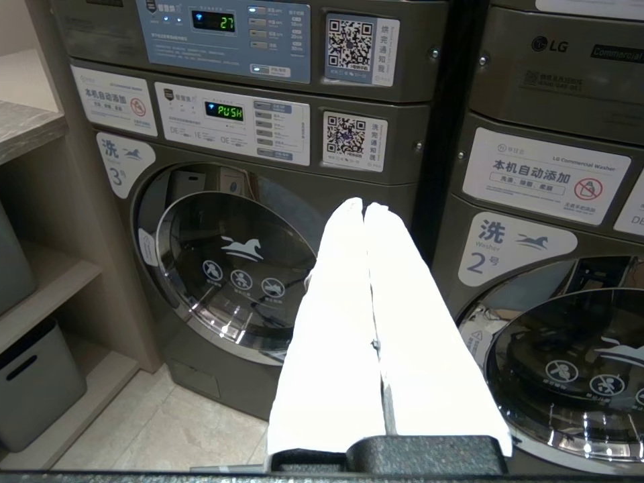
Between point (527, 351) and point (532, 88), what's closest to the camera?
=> Point (532, 88)
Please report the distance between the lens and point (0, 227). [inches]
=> 37 inches
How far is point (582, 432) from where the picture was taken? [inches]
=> 33 inches
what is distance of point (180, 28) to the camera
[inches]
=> 26 inches
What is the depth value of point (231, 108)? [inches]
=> 28 inches
